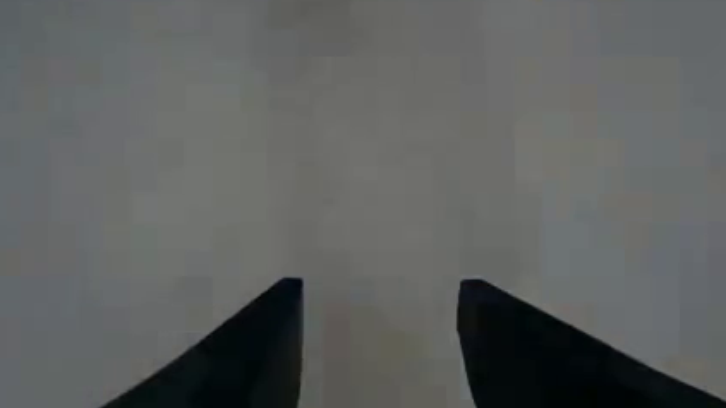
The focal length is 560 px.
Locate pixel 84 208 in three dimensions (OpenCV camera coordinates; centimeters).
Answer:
(-10.3, 0.2, 19.9)

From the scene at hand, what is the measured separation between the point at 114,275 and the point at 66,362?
35 mm

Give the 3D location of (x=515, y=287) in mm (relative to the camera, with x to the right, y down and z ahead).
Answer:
(53, 29, 197)

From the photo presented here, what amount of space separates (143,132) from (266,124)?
47mm

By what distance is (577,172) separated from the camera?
0.204m

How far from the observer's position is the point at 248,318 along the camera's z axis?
0.083 meters

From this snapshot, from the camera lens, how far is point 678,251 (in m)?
0.200

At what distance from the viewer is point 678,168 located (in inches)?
8.09

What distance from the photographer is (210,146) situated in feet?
0.667

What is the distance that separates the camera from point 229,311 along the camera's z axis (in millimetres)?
193

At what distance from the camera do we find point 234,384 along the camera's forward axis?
63mm

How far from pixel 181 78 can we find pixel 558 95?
14.2 cm

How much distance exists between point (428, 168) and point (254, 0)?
94mm

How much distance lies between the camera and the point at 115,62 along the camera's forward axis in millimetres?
208

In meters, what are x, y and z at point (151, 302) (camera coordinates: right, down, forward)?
(-0.076, 0.035, 0.194)

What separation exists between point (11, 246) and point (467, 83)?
18.0cm

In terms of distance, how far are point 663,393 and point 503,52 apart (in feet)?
0.552

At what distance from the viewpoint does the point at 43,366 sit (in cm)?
19.0
